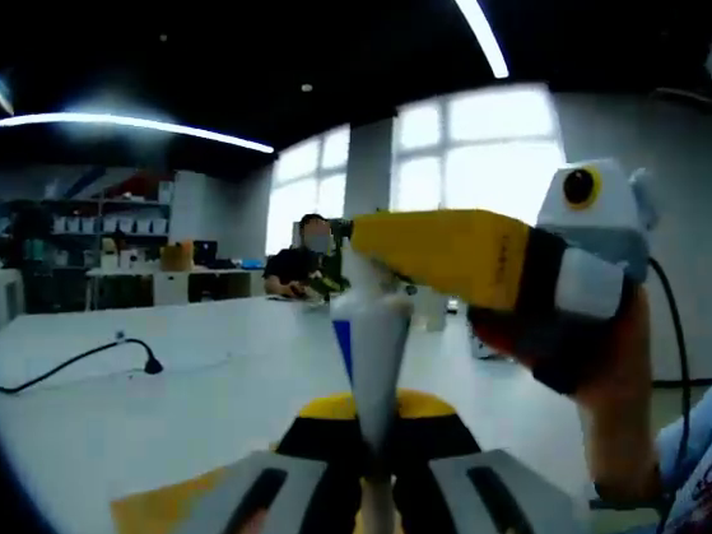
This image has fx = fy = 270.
the white toothpaste tube @ [378, 353] camera depth (centimeters): 7.5
pixel [462, 97] camera depth (centimeters): 219.3
pixel [428, 358] camera depth (centimeters): 51.2
